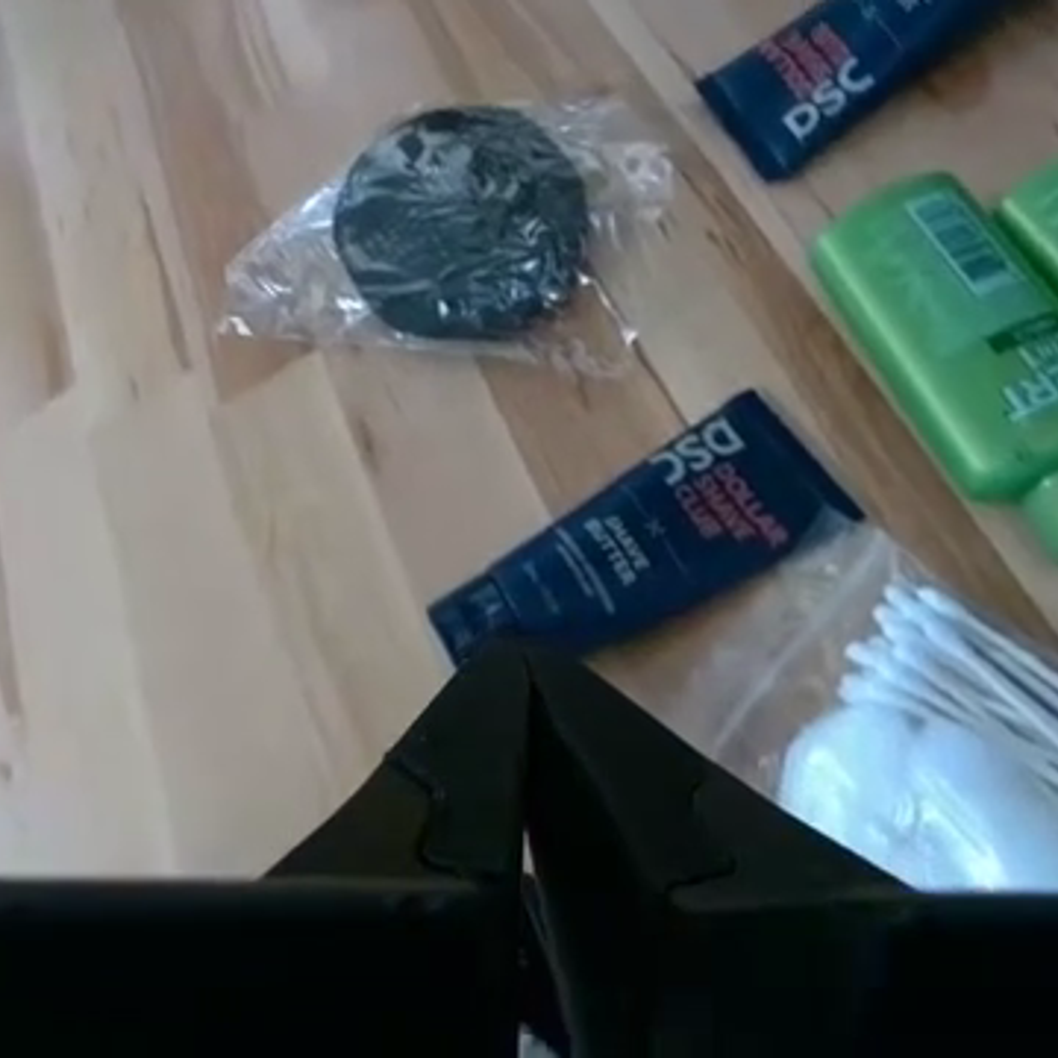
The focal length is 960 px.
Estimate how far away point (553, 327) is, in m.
0.278
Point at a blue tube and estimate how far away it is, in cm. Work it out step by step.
Location: (733, 498)
Opposite edges: (447, 650), (808, 453)
Size in pixels = √((808 - 447)² + (650 - 453)²) = 411 px
True size ≈ 10.1 cm
Distance from the camera = focal length · true size / size in pixels = 960 · 10.1 / 411 = 23.6 cm
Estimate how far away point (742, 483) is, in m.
0.233
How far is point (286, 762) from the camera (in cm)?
26.1
